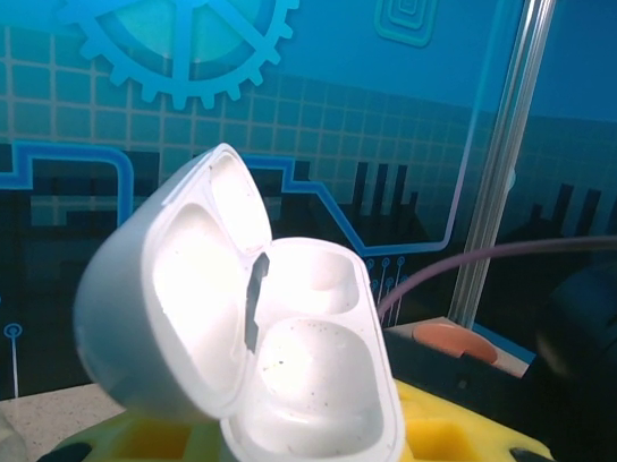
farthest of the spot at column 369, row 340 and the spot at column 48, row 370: The spot at column 48, row 370.
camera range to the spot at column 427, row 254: 834 millimeters.
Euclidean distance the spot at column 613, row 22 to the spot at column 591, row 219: 306 millimeters.
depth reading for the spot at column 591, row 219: 729 millimeters.
